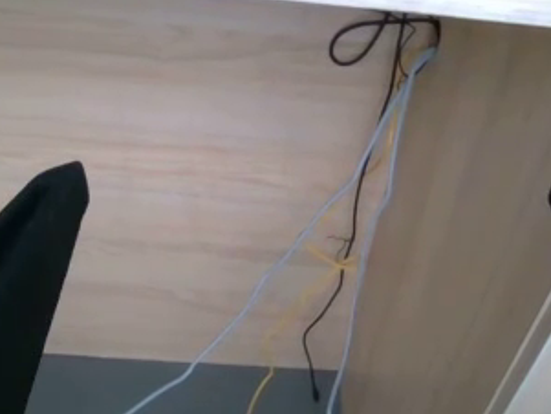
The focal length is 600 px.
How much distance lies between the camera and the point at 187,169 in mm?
908

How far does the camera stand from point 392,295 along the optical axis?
2.750 feet

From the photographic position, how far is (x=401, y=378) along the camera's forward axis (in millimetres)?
783

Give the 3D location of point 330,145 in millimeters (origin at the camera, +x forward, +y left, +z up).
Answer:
(882, -78, 89)

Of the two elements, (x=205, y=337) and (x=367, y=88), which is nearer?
(x=367, y=88)

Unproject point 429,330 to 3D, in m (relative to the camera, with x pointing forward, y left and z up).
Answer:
(0.695, -0.177, -0.144)

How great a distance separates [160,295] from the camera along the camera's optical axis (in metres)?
1.072

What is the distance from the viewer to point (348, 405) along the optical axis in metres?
1.063

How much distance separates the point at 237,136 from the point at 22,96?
0.305 metres

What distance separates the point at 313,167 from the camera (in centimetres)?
90.6

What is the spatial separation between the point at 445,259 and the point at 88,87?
527 millimetres

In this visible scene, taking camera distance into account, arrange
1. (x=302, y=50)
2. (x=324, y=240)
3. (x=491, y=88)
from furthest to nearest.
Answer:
(x=324, y=240)
(x=302, y=50)
(x=491, y=88)

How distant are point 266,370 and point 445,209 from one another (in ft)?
1.989

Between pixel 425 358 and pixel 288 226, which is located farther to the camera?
pixel 288 226

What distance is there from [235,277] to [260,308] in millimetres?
80

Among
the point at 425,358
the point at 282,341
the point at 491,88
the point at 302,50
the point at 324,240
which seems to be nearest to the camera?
the point at 491,88

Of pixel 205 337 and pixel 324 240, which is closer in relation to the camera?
pixel 324 240

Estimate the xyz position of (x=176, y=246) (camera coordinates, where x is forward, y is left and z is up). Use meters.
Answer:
(1.002, 0.169, -0.067)

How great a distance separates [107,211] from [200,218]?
149mm

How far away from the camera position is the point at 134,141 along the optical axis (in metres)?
0.879

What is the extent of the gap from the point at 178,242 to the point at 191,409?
0.324 m

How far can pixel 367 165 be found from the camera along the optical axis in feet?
2.875

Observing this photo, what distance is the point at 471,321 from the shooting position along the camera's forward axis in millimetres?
581
